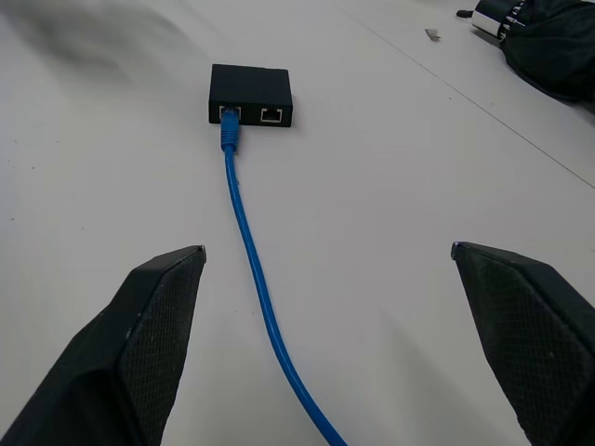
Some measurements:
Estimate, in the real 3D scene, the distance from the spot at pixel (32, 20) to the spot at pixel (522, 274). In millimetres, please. about 370 mm
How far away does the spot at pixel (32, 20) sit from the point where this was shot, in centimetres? about 29 cm
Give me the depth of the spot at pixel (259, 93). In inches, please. about 10 in
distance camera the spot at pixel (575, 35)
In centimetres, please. about 35 cm
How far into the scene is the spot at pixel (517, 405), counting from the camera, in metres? about 0.07 m
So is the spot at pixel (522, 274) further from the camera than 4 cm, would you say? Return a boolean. true
